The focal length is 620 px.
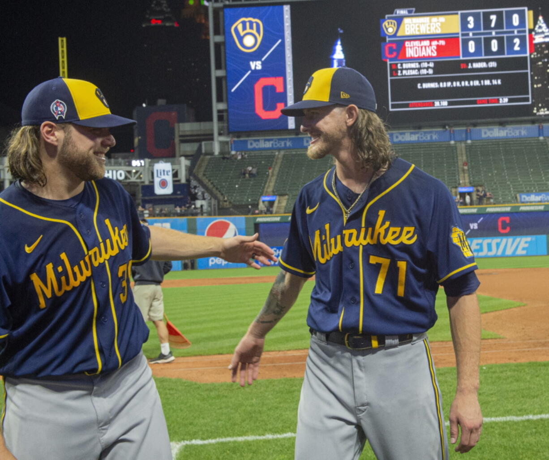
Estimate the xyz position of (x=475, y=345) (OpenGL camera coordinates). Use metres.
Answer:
(0.86, -0.49, -2.66)

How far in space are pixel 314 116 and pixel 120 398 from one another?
5.05 ft

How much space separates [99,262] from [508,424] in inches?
164

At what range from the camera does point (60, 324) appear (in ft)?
8.52

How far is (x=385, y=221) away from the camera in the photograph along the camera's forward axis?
274 centimetres

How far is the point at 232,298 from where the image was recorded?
16.5 m

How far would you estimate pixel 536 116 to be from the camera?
1372 inches

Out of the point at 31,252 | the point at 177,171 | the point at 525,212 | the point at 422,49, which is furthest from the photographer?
the point at 177,171

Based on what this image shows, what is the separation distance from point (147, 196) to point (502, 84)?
26.9m

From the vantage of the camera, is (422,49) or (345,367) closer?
(345,367)

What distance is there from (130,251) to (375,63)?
1307 inches

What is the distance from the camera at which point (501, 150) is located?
39.2 meters

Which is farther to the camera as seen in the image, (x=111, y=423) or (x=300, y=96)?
(x=300, y=96)

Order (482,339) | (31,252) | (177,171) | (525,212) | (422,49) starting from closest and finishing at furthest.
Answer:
1. (31,252)
2. (482,339)
3. (525,212)
4. (422,49)
5. (177,171)

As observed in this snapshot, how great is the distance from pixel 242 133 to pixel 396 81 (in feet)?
32.3

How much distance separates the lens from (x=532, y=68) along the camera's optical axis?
3800 centimetres

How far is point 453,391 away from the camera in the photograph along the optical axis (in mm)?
6512

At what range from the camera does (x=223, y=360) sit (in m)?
8.85

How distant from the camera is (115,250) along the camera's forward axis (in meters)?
2.78

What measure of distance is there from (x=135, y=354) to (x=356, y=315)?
39.2 inches

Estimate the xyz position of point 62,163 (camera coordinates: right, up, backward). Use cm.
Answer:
(-93, 29, -272)

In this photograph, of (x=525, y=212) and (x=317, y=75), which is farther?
(x=525, y=212)

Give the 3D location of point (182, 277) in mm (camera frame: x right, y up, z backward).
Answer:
(-3692, -1932, -25047)
